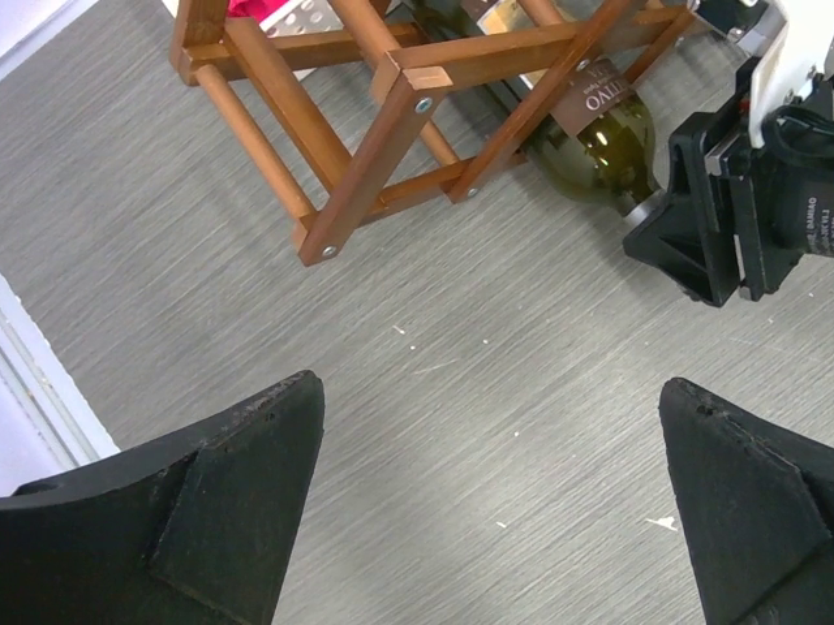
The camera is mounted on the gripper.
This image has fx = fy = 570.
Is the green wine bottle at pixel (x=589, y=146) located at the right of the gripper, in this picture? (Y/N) Y
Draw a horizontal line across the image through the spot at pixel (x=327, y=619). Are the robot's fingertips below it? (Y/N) N.
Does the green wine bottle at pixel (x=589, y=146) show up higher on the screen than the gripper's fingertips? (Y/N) Y.
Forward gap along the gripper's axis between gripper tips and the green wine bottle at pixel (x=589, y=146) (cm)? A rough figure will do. That'd be 19 cm.
